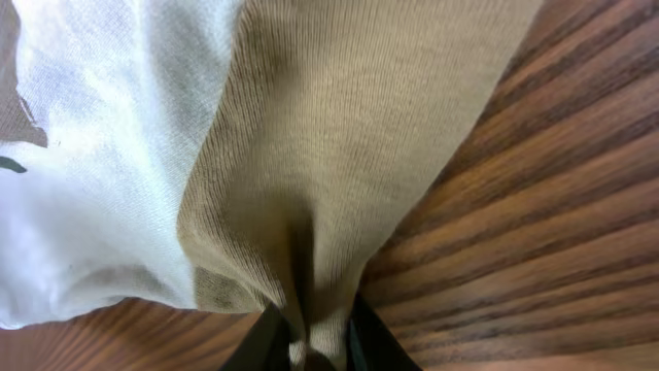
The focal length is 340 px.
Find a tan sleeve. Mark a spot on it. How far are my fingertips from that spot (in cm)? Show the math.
Where the fingertips would meet: pixel (325, 307), depth: about 9.5 cm
Tan sleeve: pixel (365, 76), depth: about 5.8 cm
Ahead = object depth - fingertip depth = 5.8 - 9.5 = -3.7 cm
Right of the fingertips: about 0.7 cm
Down from the fingertips: about -5.4 cm
Distance = sqrt(ahead^2 + right^2 + down^2) = sqrt((-3.7)^2 + 0.7^2 + (-5.4)^2) = 6.6 cm
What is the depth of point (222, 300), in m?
0.10
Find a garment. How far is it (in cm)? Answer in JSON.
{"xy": [327, 93], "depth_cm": 6.2}
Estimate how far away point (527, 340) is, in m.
0.08
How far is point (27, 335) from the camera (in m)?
0.25
